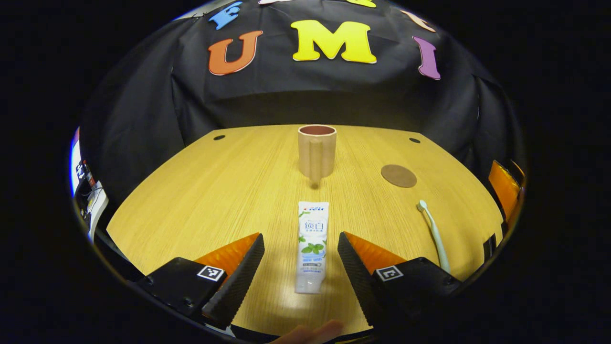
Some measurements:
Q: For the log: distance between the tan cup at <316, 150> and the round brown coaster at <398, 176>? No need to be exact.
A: 21 cm
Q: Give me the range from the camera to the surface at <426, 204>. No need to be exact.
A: 21 cm
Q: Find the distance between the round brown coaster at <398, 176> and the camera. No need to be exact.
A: 30 cm
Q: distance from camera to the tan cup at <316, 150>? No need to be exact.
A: 25 cm
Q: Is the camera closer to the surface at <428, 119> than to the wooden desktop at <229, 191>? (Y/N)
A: N
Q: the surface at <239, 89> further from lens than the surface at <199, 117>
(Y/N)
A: N
